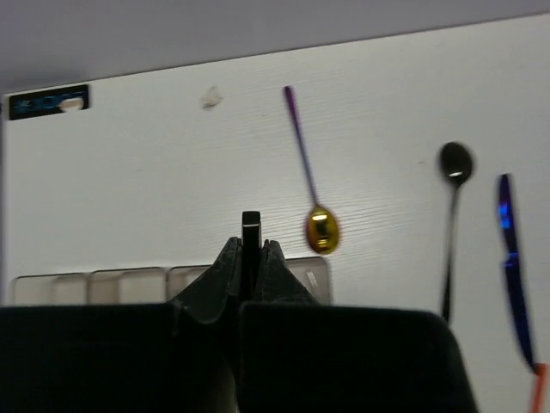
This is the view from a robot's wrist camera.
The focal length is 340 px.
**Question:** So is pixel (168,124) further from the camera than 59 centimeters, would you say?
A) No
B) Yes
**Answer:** A) No

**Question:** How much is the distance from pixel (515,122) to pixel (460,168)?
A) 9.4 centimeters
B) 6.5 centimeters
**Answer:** A) 9.4 centimeters

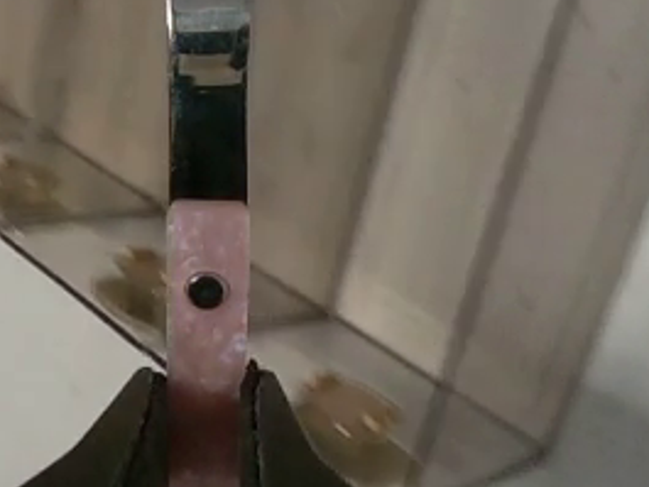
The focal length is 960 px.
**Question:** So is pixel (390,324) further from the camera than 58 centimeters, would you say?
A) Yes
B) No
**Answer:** B) No

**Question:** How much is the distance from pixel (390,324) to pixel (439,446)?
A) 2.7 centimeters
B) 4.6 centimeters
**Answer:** B) 4.6 centimeters

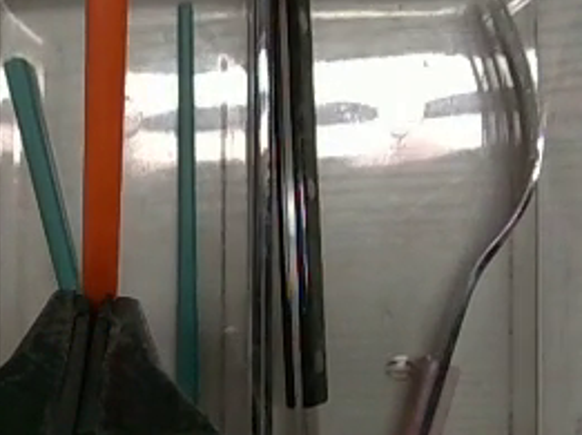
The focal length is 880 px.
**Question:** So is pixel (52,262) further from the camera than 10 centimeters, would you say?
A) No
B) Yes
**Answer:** B) Yes

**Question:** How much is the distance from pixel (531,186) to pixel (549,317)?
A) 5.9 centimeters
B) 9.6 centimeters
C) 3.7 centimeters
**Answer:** C) 3.7 centimeters

